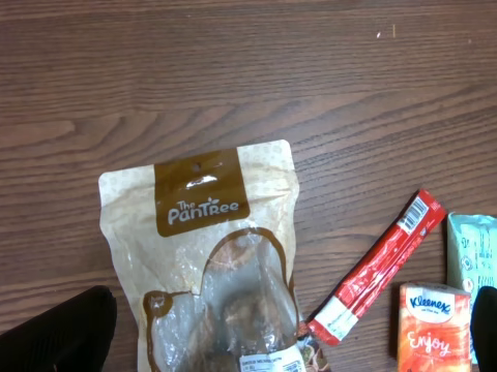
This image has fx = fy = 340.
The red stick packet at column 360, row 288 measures 0.030 m across.
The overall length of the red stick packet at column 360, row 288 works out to 0.157 m.
